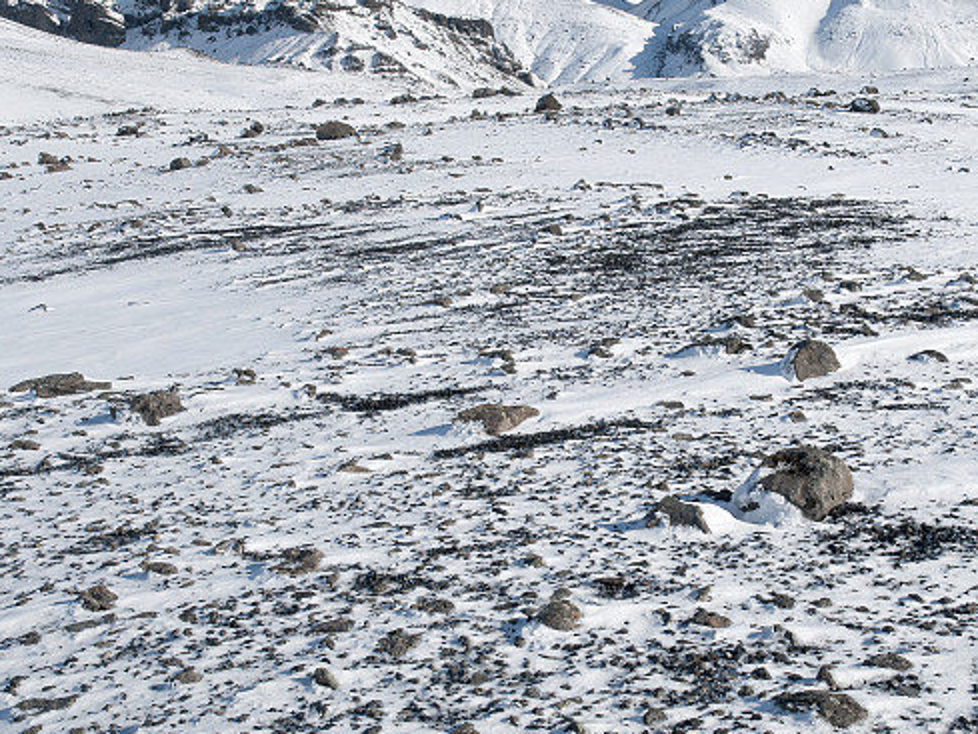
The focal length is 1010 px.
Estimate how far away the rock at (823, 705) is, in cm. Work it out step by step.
Edge pixels: (782, 693), (862, 720)
Actual size ≈ 33.2 cm
Size in pixels = √((862 − 782)² + (720 − 693)²) = 84 px
Distance from the camera = focal length × actual size / size in pixels = 1010 × 33.2 / 84 = 399.2 cm
